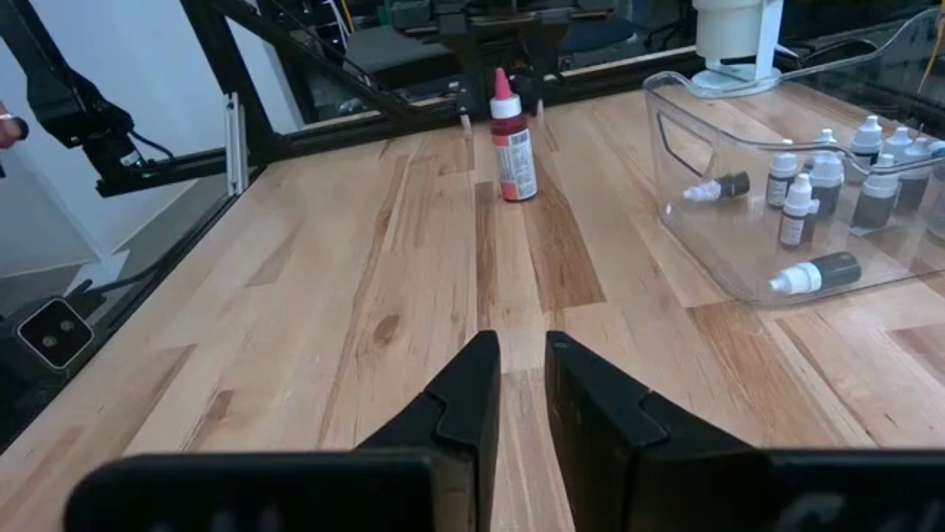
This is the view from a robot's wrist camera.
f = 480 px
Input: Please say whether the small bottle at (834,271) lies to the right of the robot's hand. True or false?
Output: true
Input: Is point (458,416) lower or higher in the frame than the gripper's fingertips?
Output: lower
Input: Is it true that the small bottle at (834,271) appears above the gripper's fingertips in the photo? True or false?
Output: true
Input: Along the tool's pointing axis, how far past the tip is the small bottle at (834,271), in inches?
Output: 6.4 inches
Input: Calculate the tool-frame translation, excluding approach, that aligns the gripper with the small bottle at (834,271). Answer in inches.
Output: right 7.8 inches and down 1.7 inches
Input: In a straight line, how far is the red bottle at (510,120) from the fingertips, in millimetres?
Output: 350 millimetres
